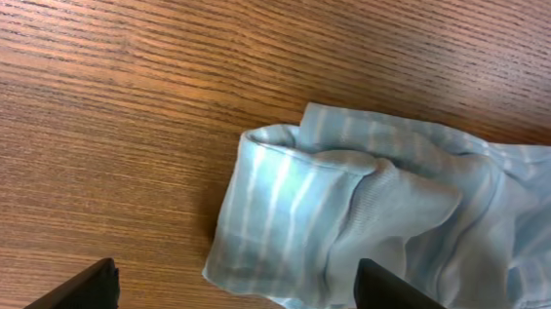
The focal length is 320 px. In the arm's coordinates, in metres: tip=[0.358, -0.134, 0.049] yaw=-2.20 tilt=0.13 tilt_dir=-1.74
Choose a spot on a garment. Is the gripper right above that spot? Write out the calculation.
Garment: at (382, 187)
Spot straight below the gripper: (226, 207)
Gap right in the image ≈ 0.057 m
Gap up in the image ≈ 0.014 m
Image right, in the arm's axes = (cos(yaw), sin(yaw)) = (cos(-2.20), sin(-2.20)) = (-0.589, -0.808)
Image up, in the arm's axes = (-sin(yaw), cos(yaw)) = (0.808, -0.589)
Move = gap right × image right + gap up × image up = 0.057 × (-0.589, -0.808) + 0.014 × (0.808, -0.589) = (-0.022, -0.054) m
Goal = tip + move = (0.358, -0.134) + (-0.022, -0.054) = (0.336, -0.188) m
Length of the move = √((-0.022)² + (-0.054)²) = 0.058 m
Lined up (within 0.02 m)? 0.058 ≥ 0.02, so no
